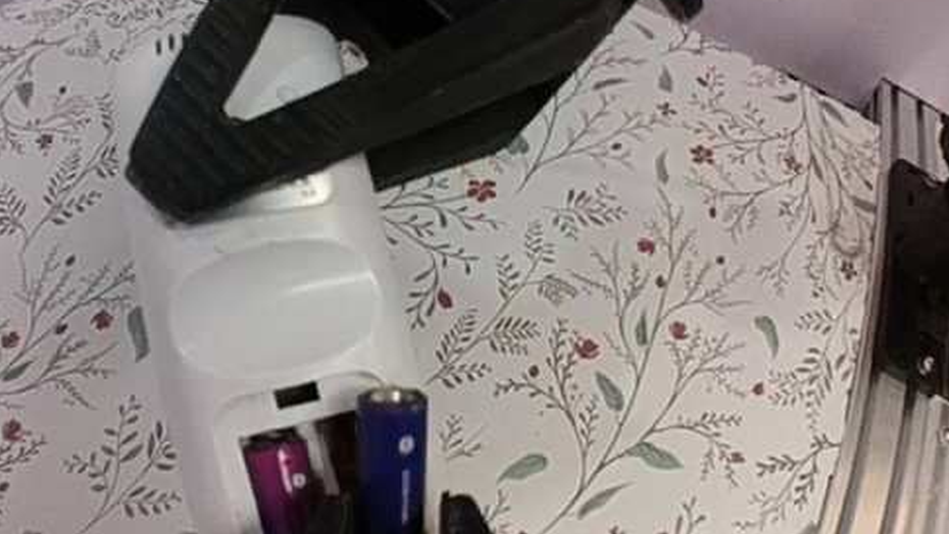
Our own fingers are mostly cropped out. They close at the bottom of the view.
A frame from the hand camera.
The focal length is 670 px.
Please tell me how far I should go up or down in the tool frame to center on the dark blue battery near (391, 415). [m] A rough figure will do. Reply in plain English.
Looking through the wrist camera, the vertical separation between the gripper's forward line and the dark blue battery near (391, 415) is 0.02 m up.
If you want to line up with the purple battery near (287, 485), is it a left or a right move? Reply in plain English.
Compared with the jaws, the purple battery near (287, 485) is off to the left.
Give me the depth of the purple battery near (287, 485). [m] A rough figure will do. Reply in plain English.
Relative to the camera, the purple battery near (287, 485) sits at a depth of 0.09 m.
